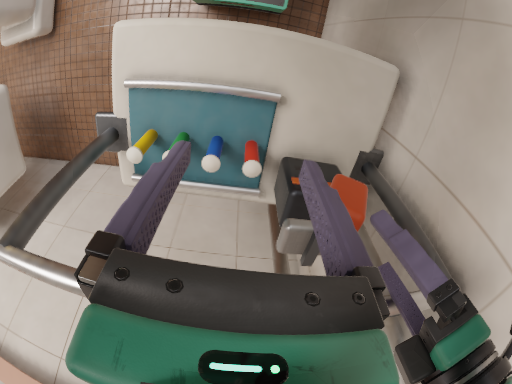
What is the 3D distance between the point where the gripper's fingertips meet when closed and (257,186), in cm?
36.5

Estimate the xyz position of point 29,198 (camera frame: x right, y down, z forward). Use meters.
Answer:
(-1.391, 0.040, 0.956)

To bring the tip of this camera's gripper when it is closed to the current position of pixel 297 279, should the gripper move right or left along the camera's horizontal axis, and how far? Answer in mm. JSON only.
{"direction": "right", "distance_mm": 19}

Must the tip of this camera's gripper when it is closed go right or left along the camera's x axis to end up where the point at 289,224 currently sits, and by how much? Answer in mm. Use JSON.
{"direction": "right", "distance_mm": 44}

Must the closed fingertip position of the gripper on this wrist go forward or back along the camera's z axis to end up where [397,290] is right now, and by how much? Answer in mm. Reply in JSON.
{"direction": "forward", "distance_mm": 39}

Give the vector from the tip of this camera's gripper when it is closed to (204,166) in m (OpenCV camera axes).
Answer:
(-0.080, -0.020, 0.219)

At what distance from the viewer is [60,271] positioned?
16.8 centimetres

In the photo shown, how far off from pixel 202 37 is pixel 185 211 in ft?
3.100

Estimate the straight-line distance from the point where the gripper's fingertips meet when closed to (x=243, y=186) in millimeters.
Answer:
363

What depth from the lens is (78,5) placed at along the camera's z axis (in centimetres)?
73.9

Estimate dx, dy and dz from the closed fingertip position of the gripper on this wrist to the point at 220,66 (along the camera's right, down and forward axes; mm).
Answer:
(-58, -207, 215)

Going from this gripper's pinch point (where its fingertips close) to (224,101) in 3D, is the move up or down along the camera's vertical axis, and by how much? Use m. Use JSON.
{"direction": "up", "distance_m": 0.147}

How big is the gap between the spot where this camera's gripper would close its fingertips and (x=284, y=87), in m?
0.305

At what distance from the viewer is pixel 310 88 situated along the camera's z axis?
1.346ft

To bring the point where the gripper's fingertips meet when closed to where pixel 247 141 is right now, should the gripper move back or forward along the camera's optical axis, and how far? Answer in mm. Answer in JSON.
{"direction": "forward", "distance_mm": 297}

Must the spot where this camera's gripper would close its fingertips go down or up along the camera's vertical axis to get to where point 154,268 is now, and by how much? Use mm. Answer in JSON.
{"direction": "down", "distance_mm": 44}

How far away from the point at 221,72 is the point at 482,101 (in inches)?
17.80

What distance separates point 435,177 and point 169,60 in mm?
529

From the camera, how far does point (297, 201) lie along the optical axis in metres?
0.395

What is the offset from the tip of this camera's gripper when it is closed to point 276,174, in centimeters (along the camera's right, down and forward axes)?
(5.3, -1.7, 35.8)
